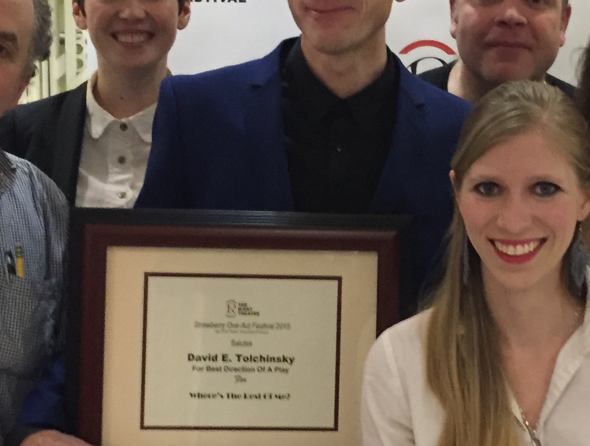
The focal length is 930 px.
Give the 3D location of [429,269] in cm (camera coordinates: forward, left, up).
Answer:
(154, -22, -8)

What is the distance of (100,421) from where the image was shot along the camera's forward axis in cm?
141

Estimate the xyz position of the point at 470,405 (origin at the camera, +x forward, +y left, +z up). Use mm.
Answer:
(1278, -247, -256)

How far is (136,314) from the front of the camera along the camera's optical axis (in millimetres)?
1419

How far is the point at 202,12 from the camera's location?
10.2 feet

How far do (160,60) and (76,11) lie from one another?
0.30 meters

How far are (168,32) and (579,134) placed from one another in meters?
1.21

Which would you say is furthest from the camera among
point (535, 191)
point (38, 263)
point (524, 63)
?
point (524, 63)

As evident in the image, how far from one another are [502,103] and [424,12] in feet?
6.11

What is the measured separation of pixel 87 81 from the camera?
2.53 m

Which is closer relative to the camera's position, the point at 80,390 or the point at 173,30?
the point at 80,390

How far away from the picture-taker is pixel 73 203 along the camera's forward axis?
2146 mm

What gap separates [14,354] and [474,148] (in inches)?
30.9

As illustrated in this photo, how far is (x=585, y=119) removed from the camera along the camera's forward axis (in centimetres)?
155

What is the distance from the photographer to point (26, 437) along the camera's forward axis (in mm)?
1416

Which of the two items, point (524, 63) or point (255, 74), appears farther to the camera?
point (524, 63)

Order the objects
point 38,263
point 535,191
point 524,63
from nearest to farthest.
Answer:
point 535,191, point 38,263, point 524,63

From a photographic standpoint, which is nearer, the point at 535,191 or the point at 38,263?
the point at 535,191

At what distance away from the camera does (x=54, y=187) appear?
1.68m

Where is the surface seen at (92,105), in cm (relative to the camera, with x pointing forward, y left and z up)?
(230, 49, 28)

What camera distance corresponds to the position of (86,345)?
55.5 inches

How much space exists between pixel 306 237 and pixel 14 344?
1.64 ft

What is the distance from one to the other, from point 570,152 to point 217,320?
0.58 m
